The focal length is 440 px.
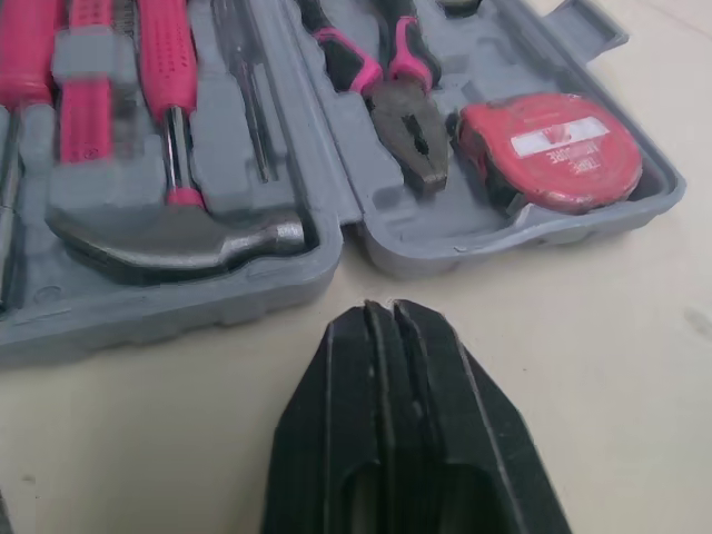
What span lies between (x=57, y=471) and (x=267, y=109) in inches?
5.65

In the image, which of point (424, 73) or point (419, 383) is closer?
point (419, 383)

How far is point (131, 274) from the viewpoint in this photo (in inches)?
5.29

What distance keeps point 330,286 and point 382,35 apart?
0.474 feet

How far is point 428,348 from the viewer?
7.1 cm

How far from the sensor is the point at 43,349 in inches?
4.90

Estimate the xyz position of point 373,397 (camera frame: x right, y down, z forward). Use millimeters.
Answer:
(2, 19, 64)

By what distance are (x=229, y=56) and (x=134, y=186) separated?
8.7 cm

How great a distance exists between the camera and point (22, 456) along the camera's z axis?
0.120 metres

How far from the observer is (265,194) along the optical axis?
0.525 ft

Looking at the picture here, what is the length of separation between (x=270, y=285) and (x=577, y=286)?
0.114 meters

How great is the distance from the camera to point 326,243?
0.144 meters

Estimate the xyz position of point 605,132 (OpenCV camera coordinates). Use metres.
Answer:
(0.100, -0.053, 0.176)

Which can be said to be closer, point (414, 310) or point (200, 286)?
point (414, 310)

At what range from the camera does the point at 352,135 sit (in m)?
0.175

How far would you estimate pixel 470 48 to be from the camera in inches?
8.82

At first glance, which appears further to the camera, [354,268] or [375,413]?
[354,268]
